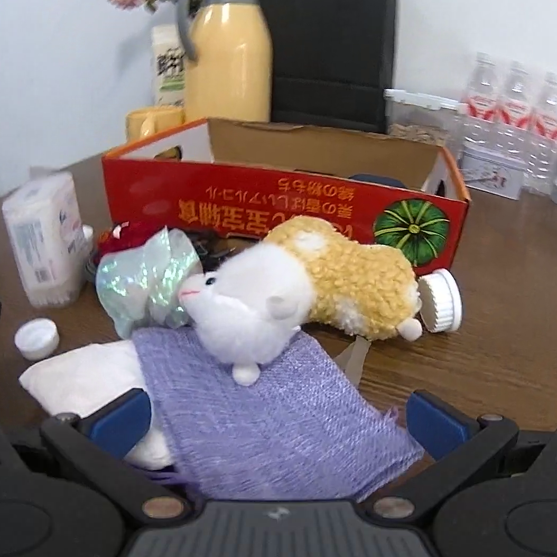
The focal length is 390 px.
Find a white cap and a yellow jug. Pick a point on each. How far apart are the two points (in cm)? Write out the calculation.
White cap: pixel (439, 291), depth ~ 22.6 cm
Yellow jug: pixel (228, 50), depth ~ 48.7 cm
Offset across the image ~ 39.7 cm
Depth offset = 48.7 - 22.6 = 26.1 cm
Straight-line distance = sqrt(offset across the image**2 + depth offset**2) = sqrt(39.7**2 + 26.1**2) = 47.5 cm
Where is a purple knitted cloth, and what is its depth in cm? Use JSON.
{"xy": [298, 434], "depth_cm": 16.6}
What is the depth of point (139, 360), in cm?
19.1
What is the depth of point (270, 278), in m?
0.196
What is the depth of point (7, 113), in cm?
110.6
